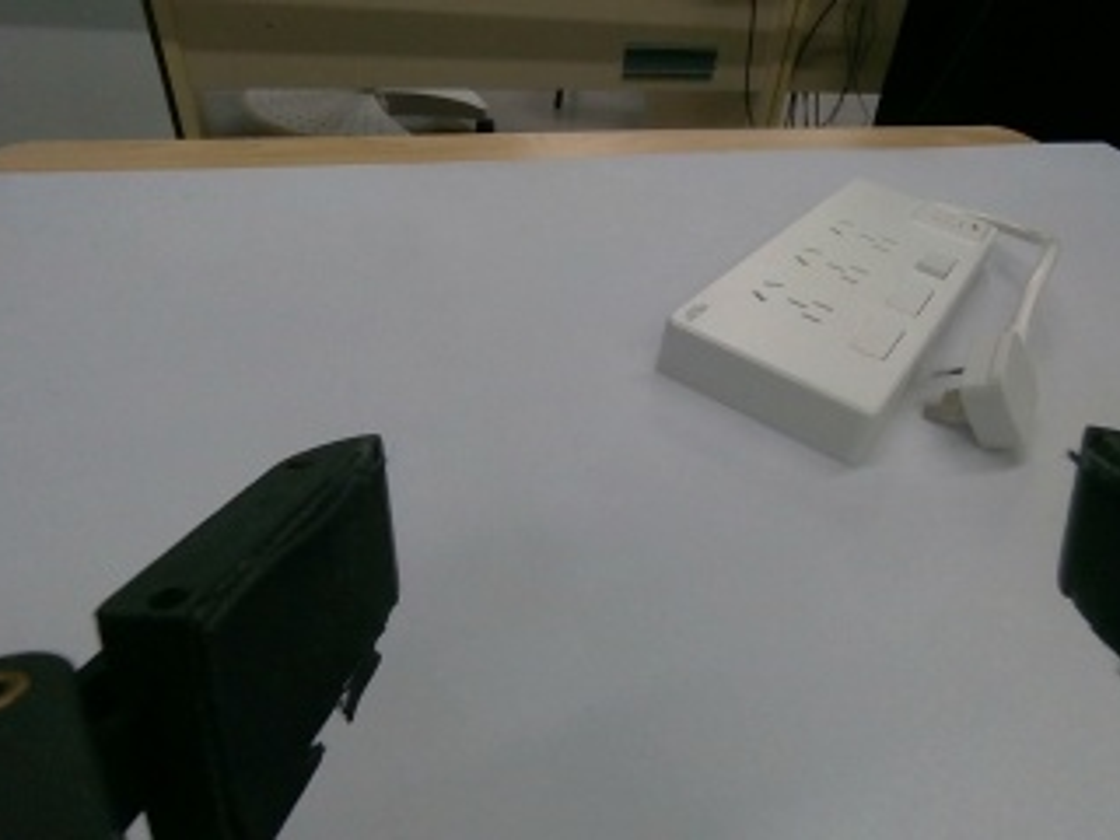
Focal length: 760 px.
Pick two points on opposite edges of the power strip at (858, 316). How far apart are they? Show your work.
Actual size ≈ 8.7 cm
Endpoints: (752, 253), (921, 354)
Size in the image = √((921 − 752)² + (354 − 253)²) = 197 px
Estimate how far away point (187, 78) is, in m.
1.19
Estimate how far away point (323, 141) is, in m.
0.48
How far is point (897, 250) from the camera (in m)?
0.37
